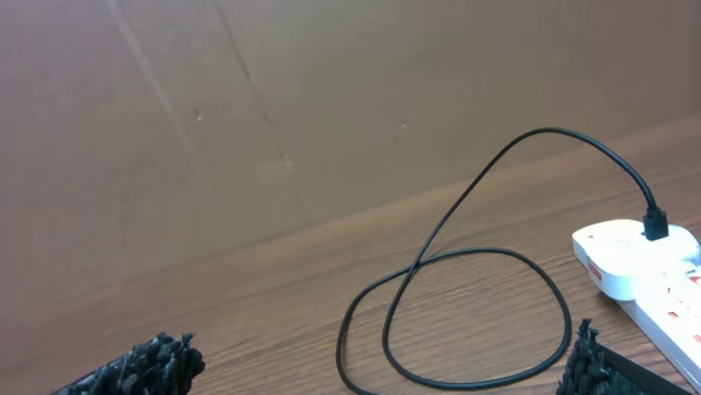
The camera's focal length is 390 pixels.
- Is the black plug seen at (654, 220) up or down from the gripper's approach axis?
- Down.
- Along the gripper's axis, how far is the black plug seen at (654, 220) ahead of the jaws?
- 17.1 centimetres.
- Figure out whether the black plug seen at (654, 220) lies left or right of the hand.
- Right.
